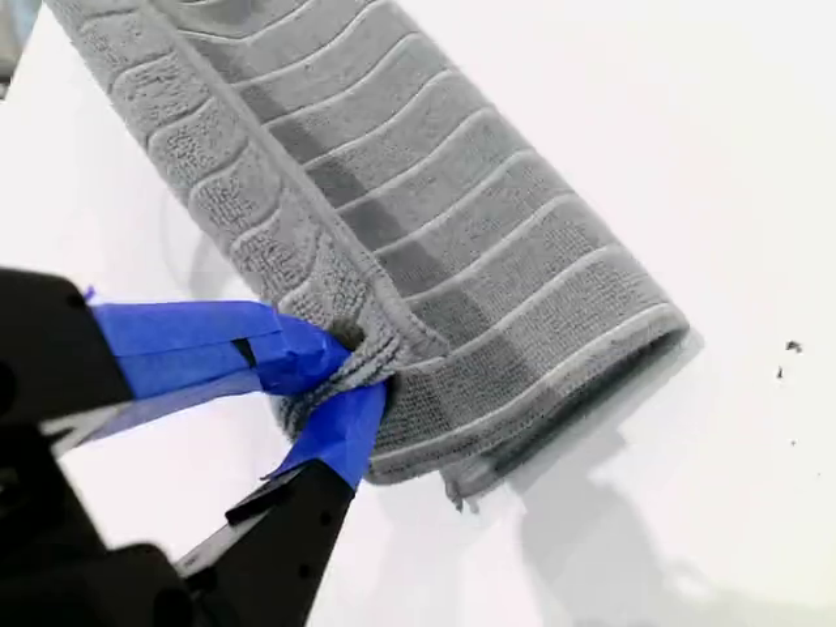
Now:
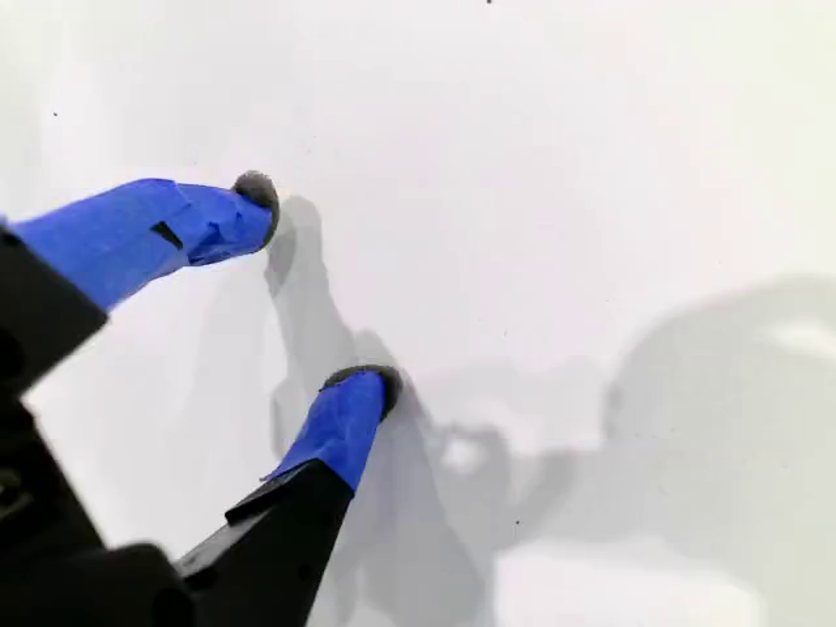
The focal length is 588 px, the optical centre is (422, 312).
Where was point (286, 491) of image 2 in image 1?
on the gripper
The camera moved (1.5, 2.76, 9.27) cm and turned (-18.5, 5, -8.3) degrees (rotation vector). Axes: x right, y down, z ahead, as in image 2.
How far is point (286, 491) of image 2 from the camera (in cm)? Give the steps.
In image 1: it moves with the camera, so can't triangulate
Depth by eye ≈ 9.1 cm
